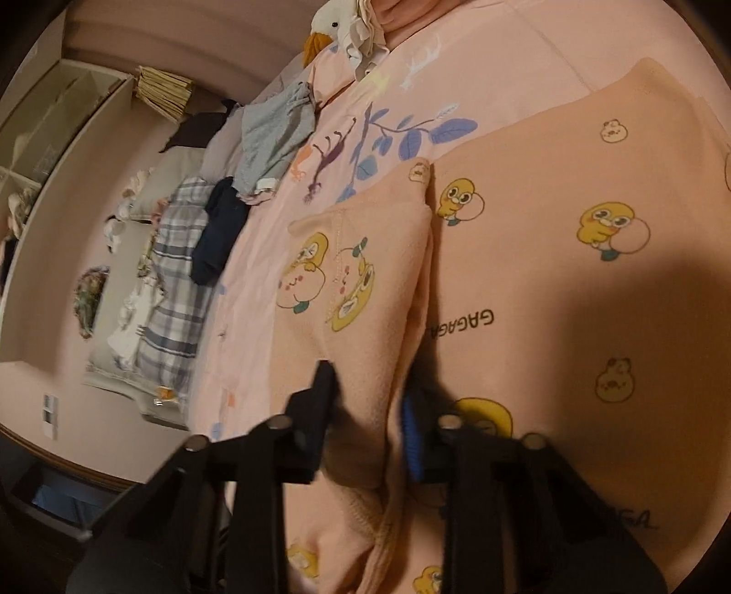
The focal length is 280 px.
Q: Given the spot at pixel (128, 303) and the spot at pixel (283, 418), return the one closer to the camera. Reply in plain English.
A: The spot at pixel (283, 418) is closer to the camera.
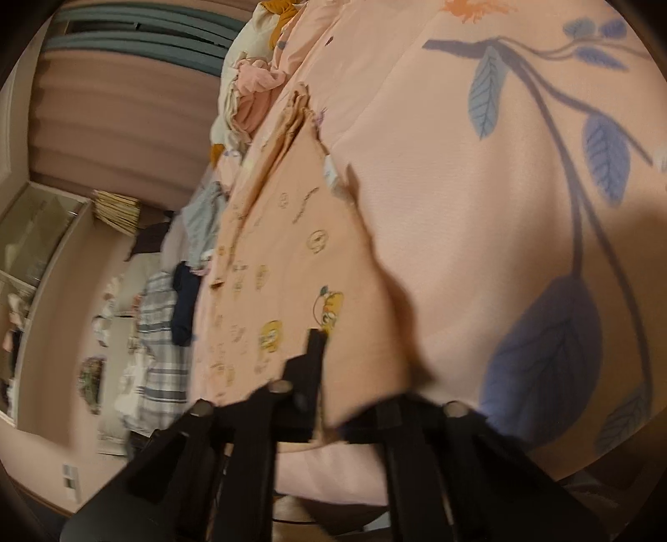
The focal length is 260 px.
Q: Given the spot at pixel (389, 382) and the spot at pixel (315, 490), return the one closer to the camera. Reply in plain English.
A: The spot at pixel (389, 382) is closer to the camera.
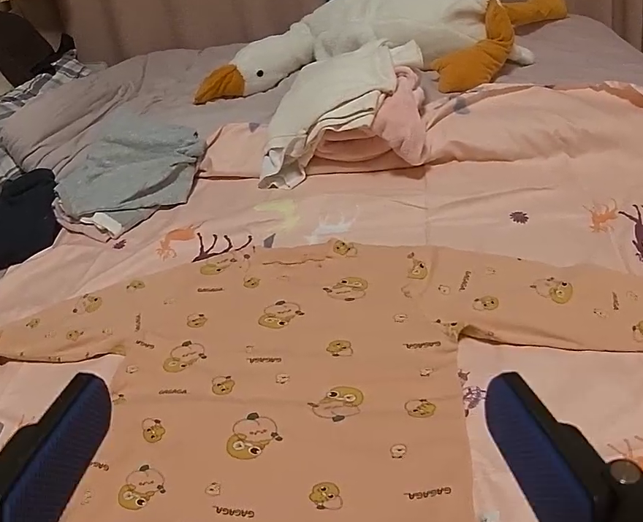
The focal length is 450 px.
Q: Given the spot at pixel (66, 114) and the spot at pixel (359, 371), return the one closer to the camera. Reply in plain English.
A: The spot at pixel (359, 371) is closer to the camera.
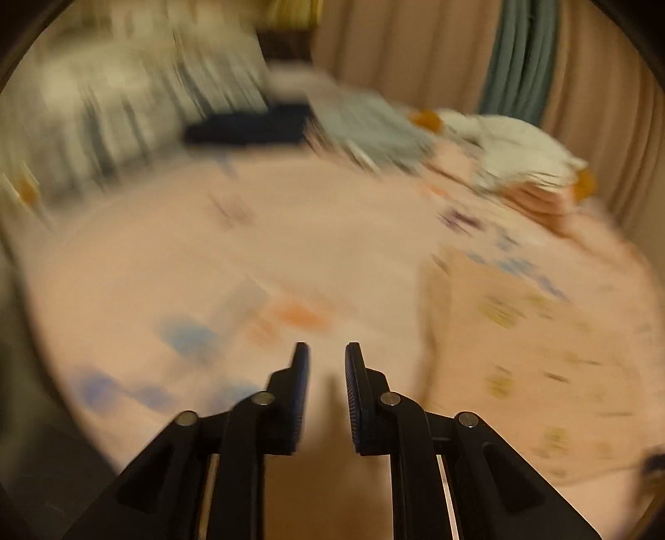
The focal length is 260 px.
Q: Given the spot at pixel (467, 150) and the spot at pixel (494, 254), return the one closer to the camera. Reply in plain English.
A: The spot at pixel (494, 254) is closer to the camera.
